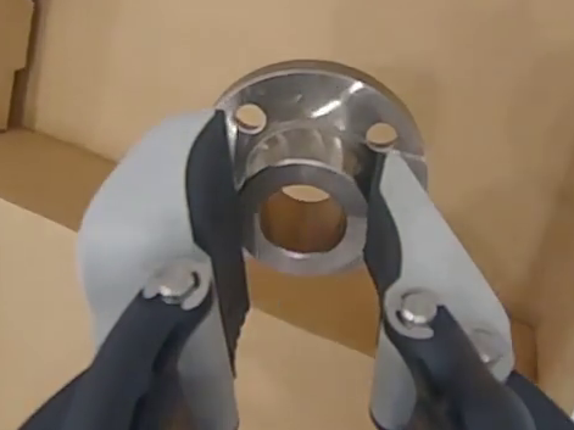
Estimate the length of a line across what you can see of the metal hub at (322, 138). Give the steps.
True size ~ 4.9 cm
Endpoints: (308, 62), (348, 269)
Size in the image = sqrt((348 - 308)**2 + (269 - 62)**2) = 211 px
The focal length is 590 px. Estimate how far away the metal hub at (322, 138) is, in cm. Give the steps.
Distance from the camera = focal length * true size / size in the image = 590 * 4.9 / 211 = 13.7 cm
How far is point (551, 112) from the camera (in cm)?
22.4
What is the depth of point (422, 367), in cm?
8.3
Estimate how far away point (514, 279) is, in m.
0.237
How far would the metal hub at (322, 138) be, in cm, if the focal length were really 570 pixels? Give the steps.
Distance from the camera = focal length * true size / size in the image = 570 * 4.9 / 211 = 13.2 cm
